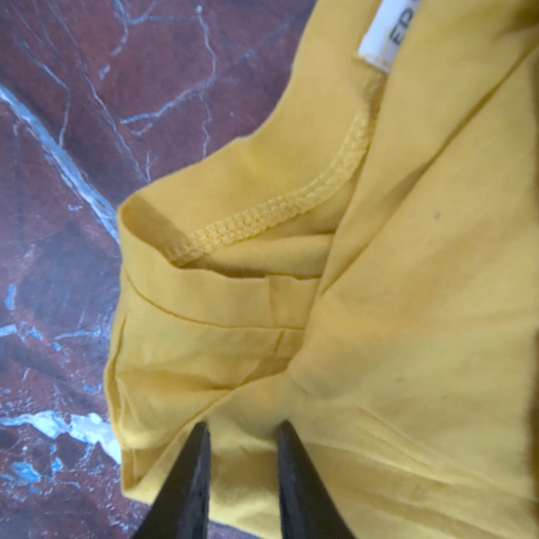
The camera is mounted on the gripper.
fingertip plane to the white label at 383,40 ... 2.7 centimetres.
fingertip plane to the cloth at 401,277 ... 0.6 centimetres.
lateral gap to the white label at 383,40 ... 3.5 centimetres to the right.
